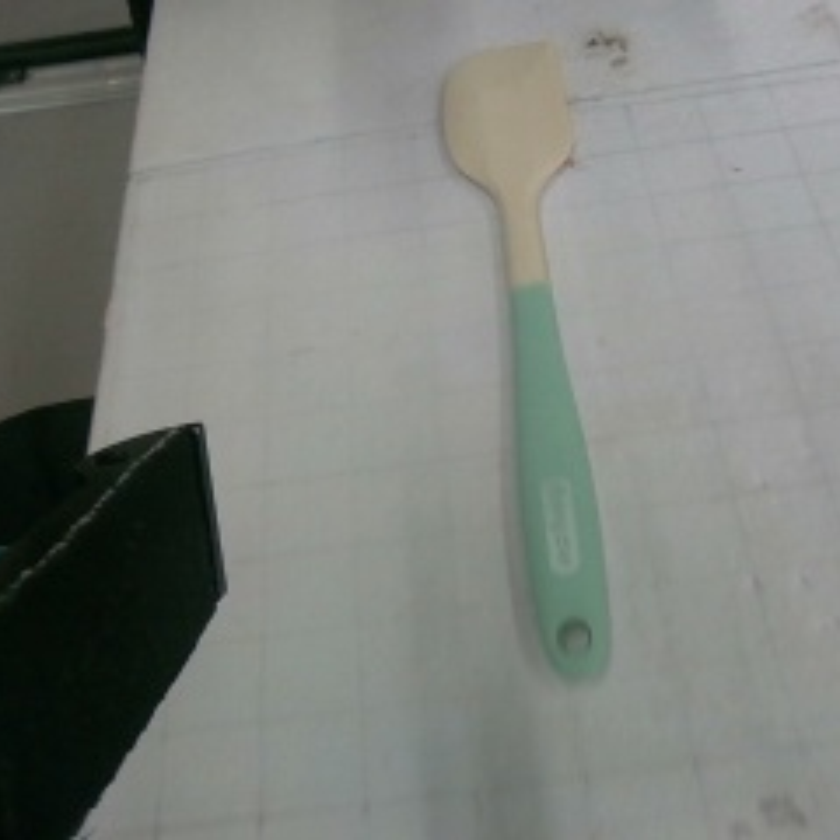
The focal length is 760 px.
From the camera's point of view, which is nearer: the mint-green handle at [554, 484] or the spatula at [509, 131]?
the mint-green handle
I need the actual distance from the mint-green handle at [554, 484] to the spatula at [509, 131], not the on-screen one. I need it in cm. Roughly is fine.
Roughly 13cm in a straight line.
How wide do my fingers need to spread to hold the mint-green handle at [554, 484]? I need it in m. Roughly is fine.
The mint-green handle at [554, 484]: about 0.02m.
